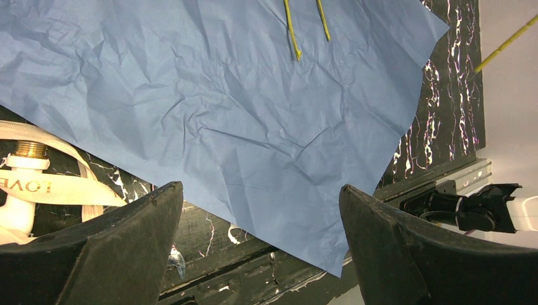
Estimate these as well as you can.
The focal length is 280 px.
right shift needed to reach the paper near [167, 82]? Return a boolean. False
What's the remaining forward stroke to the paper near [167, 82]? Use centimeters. About 17.0 centimeters
